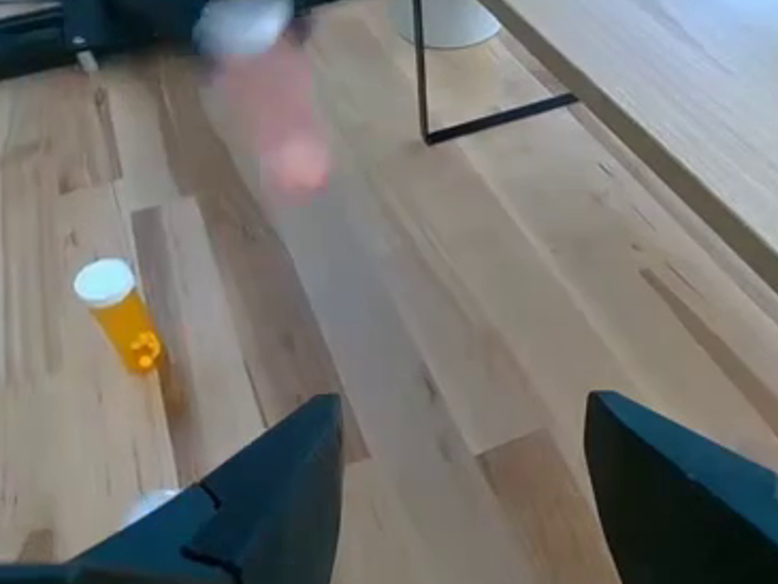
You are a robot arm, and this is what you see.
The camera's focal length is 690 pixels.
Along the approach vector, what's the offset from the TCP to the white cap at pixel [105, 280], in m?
0.211

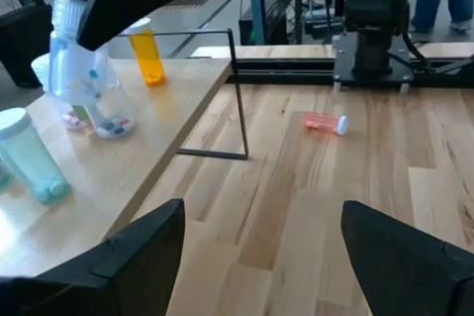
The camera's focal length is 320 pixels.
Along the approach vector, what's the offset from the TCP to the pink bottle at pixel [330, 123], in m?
0.361

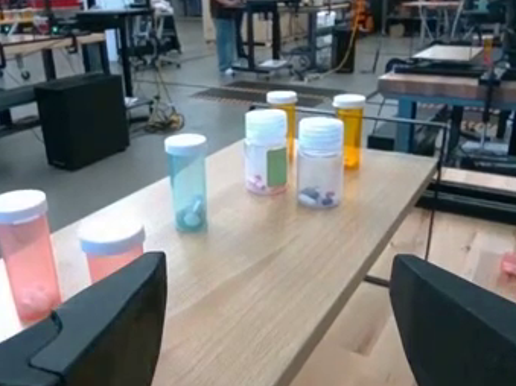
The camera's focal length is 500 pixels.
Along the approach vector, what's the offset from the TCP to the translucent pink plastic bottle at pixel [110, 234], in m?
0.094

